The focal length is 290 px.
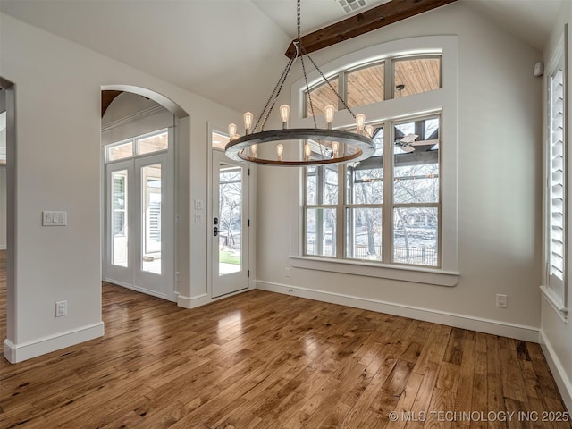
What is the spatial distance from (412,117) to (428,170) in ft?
2.20

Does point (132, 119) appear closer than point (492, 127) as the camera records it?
No

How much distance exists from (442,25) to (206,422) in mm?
4308

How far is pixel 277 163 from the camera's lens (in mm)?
2875

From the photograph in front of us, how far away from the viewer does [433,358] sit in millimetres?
2486

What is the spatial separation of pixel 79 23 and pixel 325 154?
308 cm

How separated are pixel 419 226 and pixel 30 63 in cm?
413

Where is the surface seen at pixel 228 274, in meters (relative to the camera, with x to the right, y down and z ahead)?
(-0.86, 0.90, 4.36)

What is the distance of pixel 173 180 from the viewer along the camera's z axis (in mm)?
4090

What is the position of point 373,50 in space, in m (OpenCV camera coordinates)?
(1.11, -2.08, 3.72)

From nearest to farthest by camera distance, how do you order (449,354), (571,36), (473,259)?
1. (571,36)
2. (449,354)
3. (473,259)

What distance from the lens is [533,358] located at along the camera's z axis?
2.49 meters

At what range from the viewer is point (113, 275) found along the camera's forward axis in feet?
16.5

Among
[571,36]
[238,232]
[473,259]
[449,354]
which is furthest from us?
[238,232]

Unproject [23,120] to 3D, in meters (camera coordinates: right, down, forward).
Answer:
(-2.15, -0.77, 2.39)

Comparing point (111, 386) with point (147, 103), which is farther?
point (147, 103)

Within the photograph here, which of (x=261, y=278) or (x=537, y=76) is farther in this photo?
(x=261, y=278)

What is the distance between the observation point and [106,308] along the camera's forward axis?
375 centimetres

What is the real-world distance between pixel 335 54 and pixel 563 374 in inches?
161

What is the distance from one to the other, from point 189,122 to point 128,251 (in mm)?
2383

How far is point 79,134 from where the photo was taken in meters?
2.73

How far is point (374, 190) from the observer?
3822 millimetres

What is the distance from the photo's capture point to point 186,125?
3814 mm
